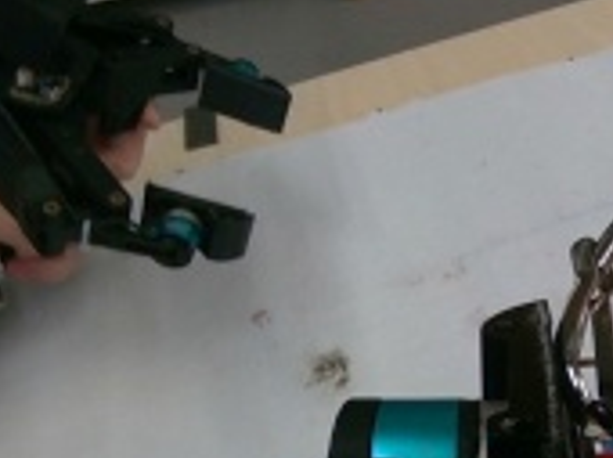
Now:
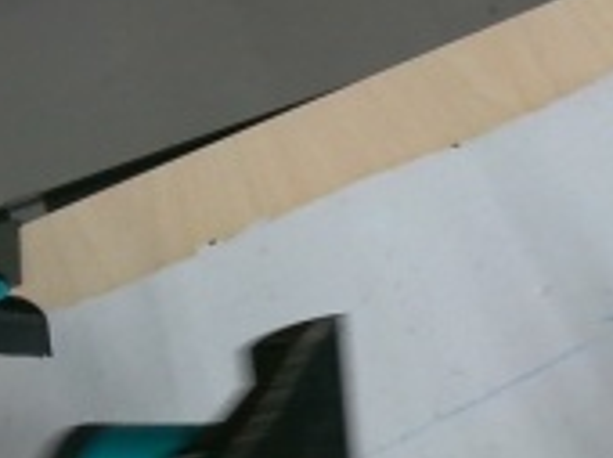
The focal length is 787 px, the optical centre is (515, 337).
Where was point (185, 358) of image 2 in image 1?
[358, 178]
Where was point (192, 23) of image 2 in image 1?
[283, 74]
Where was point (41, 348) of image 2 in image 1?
[279, 122]
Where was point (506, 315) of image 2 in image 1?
out of view
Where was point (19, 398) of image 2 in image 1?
[225, 198]
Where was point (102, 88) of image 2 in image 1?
hidden
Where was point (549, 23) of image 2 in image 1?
out of view
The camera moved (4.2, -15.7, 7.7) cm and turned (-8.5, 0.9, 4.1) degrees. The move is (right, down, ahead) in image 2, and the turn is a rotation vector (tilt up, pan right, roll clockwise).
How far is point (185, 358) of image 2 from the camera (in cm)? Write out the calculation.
In image 1: (358, 178)
Lens distortion: small
With the camera's turn undone = (358, 178) rotated by (8.5, -0.9, -4.1) degrees = (323, 64)
Parallax in y = 64 - 358 = -294 px
Pixels from centre = 64 - 337 = -273 px
Depth = (focal length * move down - pixels from centre * move ahead) / parallax = (787 * (-15.7) - (-273) * 7.7) / (-294) = (-12355.9 - (-2102.1)) / (-294) = -10253.8 / (-294) = 34.9 cm
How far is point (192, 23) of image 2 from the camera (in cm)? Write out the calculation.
In image 1: (283, 74)
Lens distortion: small
With the camera's turn undone = (283, 74) rotated by (8.5, -0.9, -4.1) degrees = (231, -46)
Parallax in y = -46 - 23 = -69 px
Pixels from centre = -46 - 337 = -383 px
Depth = (focal length * move down - pixels from centre * move ahead) / parallax = (787 * (-15.7) - (-383) * 7.7) / (-69) = (-12355.9 - (-2949.1)) / (-69) = -9406.8 / (-69) = 136.3 cm
